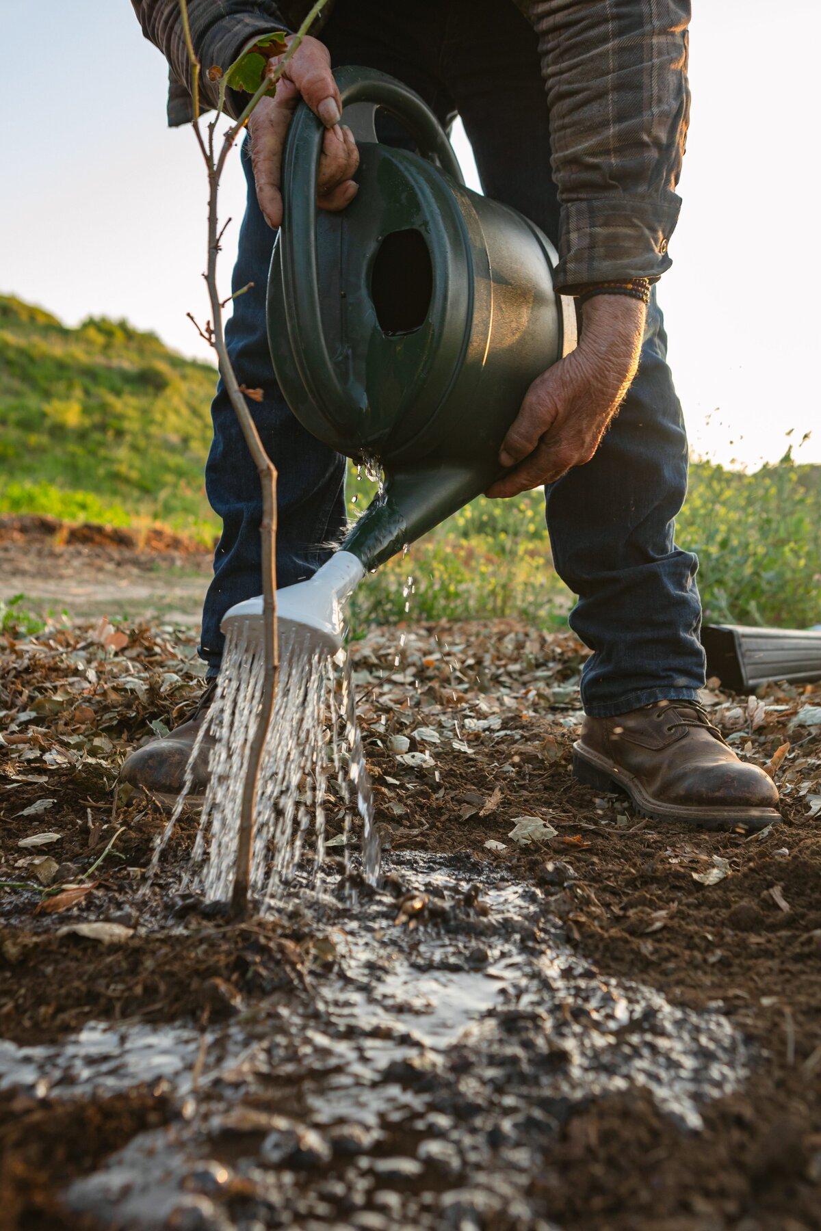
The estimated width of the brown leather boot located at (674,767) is 12.6 centimetres.
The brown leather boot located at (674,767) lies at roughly 133.7 centimetres from the camera.
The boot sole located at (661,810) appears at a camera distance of 132.9 centimetres.
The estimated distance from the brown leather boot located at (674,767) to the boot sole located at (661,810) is 4.7 centimetres.
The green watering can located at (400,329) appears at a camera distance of 125.9 centimetres.
